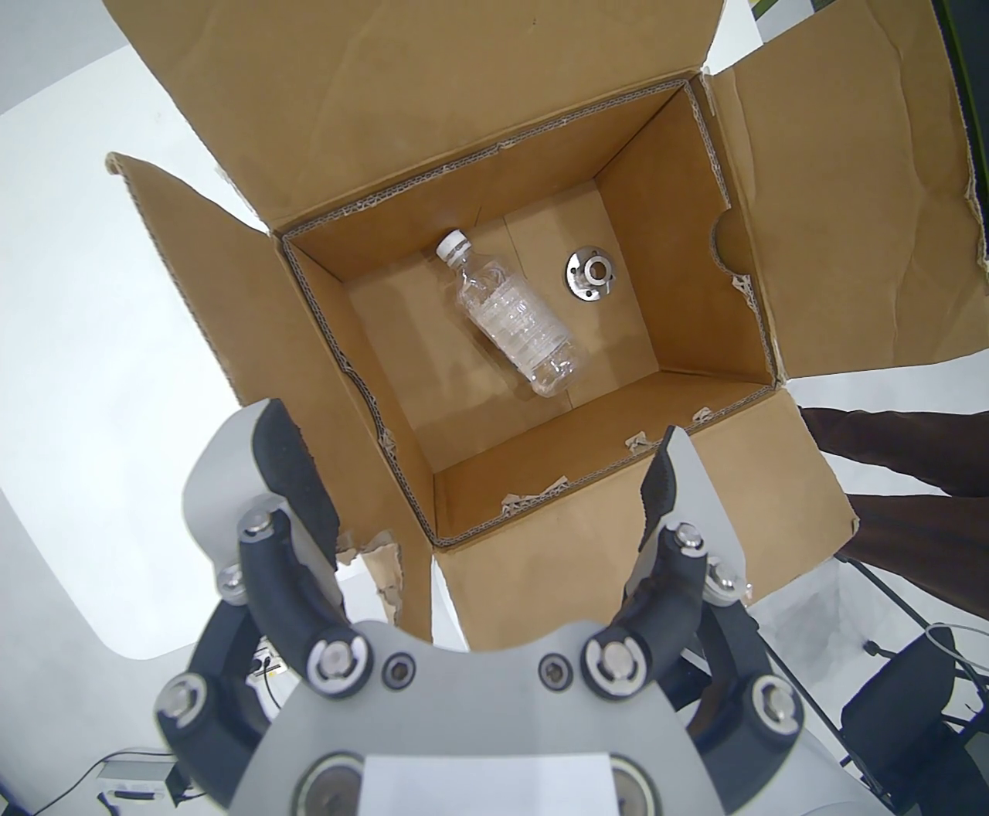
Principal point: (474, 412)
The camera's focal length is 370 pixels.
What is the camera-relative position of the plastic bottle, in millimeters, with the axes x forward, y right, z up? (360, 27, 85)
